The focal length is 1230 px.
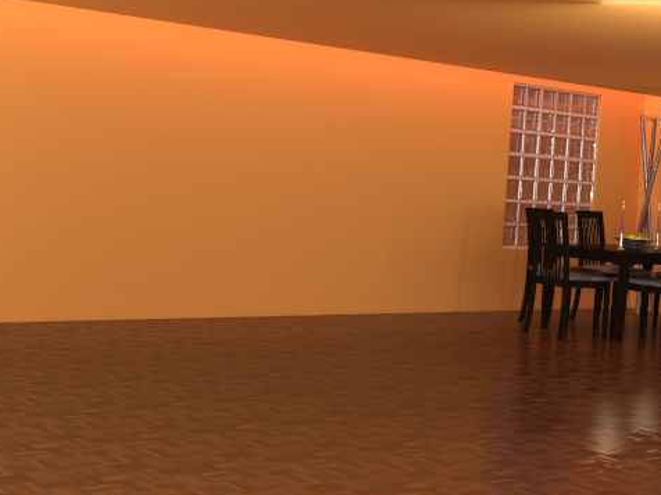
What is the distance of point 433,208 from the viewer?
29.1 ft

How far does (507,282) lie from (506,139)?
1.08m

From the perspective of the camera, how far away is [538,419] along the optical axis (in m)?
5.21

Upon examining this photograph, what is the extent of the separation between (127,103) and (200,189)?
750 mm

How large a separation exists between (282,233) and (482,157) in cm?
197

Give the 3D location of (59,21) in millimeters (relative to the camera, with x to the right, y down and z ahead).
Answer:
(-1503, -1256, 6676)

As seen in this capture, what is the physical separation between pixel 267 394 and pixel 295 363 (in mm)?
879

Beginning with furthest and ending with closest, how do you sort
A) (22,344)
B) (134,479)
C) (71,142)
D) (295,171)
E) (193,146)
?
(295,171) → (193,146) → (71,142) → (22,344) → (134,479)

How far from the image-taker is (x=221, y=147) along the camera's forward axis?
24.7ft

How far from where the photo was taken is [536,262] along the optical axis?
819 cm

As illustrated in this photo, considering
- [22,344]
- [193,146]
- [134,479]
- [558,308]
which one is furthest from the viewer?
[558,308]

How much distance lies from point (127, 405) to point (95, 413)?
22cm

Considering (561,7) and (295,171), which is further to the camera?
(295,171)

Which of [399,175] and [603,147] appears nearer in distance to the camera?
[399,175]

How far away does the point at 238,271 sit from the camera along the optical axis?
7719mm

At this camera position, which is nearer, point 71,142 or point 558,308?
point 71,142

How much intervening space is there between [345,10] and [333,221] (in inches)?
104

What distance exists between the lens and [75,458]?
12.6ft

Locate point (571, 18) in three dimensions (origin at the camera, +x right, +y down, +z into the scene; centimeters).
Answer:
(108, -103, 563)

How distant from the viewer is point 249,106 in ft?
25.1

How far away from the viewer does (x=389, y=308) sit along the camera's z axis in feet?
28.4

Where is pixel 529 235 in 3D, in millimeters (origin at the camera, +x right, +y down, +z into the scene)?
(1376, -94, 8799)

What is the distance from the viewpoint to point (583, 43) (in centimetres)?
658
